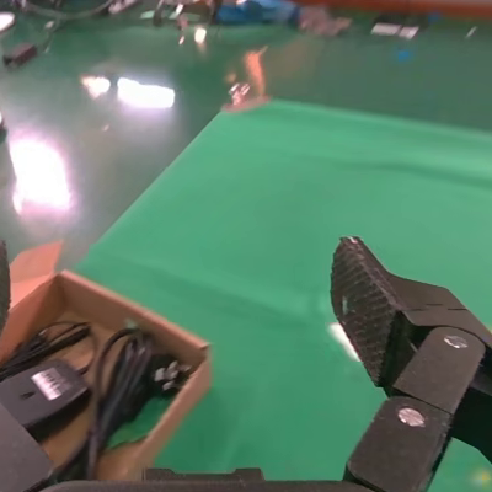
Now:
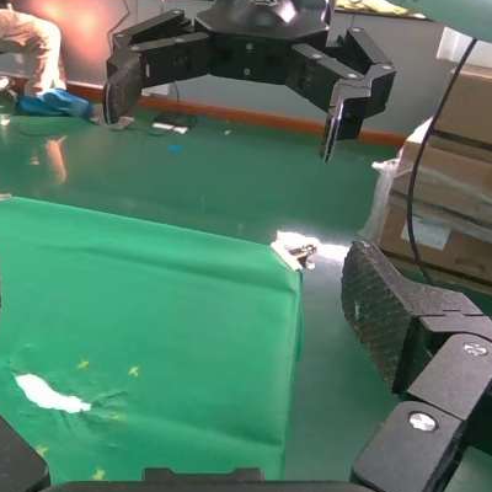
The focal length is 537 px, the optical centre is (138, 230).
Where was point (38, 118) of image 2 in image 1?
[238, 28]
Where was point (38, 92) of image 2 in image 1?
[238, 0]
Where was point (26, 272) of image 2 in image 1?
[309, 192]
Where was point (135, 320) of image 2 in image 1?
[476, 261]
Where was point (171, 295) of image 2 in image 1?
out of view
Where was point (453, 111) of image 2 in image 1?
out of view
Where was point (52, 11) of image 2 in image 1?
out of view
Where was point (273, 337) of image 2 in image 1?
out of view
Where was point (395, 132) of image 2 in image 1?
out of view
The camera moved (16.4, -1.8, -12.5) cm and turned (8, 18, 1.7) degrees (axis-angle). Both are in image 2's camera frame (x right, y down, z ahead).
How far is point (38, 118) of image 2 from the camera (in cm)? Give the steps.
Same point in image 1: (238, 28)
Lens distortion: small
Corrected for the turn = (238, 28) rotated by (-8, -18, -1.7) degrees = (62, 111)
Parallax in x = 62 - 38 = 24 px
Pixels from centre = 62 - 138 = -76 px
Depth = (focal length · move right - pixels from centre · move ahead) / parallax = (537 · 16.4 - (-76) · (-12.5)) / 24 = (8806.8 - 950) / 24 = 7856.8 / 24 = 327.4 cm
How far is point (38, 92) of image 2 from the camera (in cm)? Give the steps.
Same point in image 1: (238, 0)
Lens distortion: small
Corrected for the turn = (238, 0) rotated by (-8, -18, -1.7) degrees = (61, 86)
Parallax in x = 61 - 38 = 23 px
Pixels from centre = 61 - 138 = -77 px
Depth = (focal length · move right - pixels from centre · move ahead) / parallax = (537 · 16.4 - (-77) · (-12.5)) / 23 = (8806.8 - 962.5) / 23 = 7844.3 / 23 = 341.1 cm
